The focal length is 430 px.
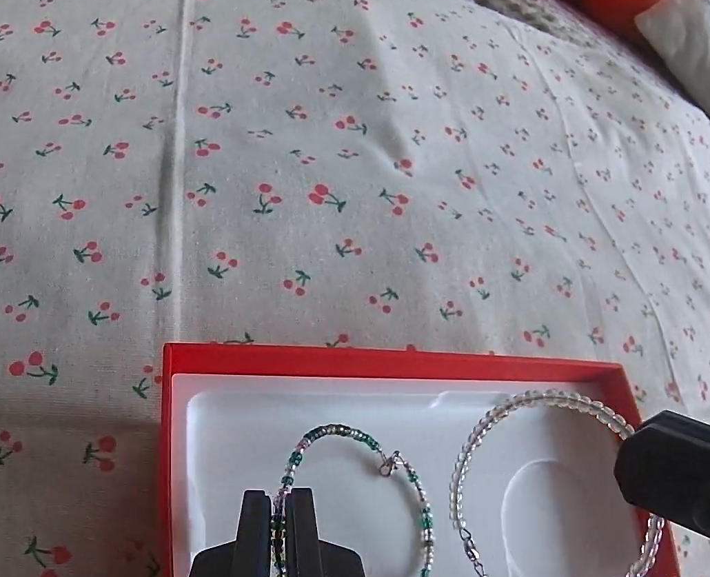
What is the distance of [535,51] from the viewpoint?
0.437 metres

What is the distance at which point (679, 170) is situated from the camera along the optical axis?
0.436 metres

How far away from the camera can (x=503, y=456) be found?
0.172 meters

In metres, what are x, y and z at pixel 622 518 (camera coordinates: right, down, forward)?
(0.111, 0.085, 0.168)

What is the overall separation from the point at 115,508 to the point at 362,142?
0.235m

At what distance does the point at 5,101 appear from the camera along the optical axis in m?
0.229

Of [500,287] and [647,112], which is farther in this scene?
[647,112]

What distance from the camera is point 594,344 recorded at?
27.1 cm

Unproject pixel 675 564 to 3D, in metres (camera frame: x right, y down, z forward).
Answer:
(0.128, 0.096, 0.143)

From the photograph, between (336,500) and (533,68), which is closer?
(336,500)

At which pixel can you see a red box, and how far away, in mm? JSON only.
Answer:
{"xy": [381, 360], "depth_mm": 158}

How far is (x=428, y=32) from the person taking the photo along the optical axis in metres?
0.363

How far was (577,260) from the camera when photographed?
0.302 meters

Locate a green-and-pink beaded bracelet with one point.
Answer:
(412, 488)

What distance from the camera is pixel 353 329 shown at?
22.2 centimetres

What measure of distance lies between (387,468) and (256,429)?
0.042 meters

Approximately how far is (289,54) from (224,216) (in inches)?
5.80

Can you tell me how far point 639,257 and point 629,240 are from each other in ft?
0.051
